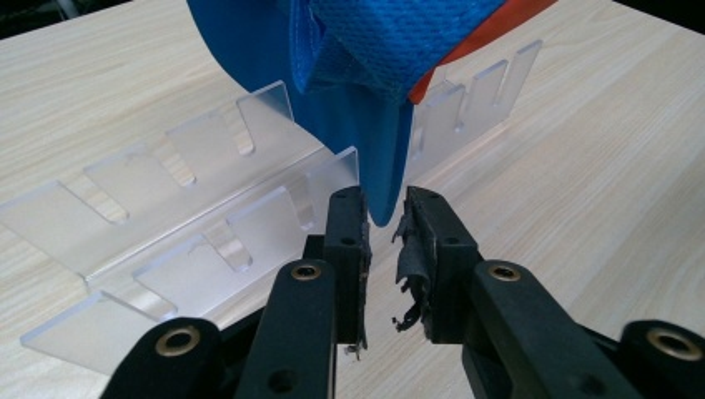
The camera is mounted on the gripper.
Q: Guess how far the rack near [167, 192] is from the lens.
(1) 198 mm
(2) 43 mm
(3) 92 mm
(4) 20 mm
A: 1
Q: Which is nearer in depth, the surface at [211, 77] or the surface at [137, 248]?
(1) the surface at [211, 77]
(2) the surface at [137, 248]
A: 2
Q: How far off is the surface at [183, 313] from whoever took this picture?
(1) 96 mm
(2) 297 mm
(3) 169 mm
A: 3
Q: Depth reading at the surface at [32, 278]?
(1) 103 mm
(2) 204 mm
(3) 145 mm
A: 2
Q: How far is the surface at [183, 313] to the rack near [167, 192]?
(1) 69 mm
(2) 260 mm
(3) 133 mm
(4) 35 mm
A: 1
Q: The surface at [521, 147] vs the surface at [473, 281]: is the first one nearer the camera?
(1) No
(2) Yes
A: 1
Q: Now find how far the surface at [473, 281] is from the surface at [521, 147].
(1) 325 mm
(2) 471 mm
(3) 225 mm
(4) 155 mm
A: 3
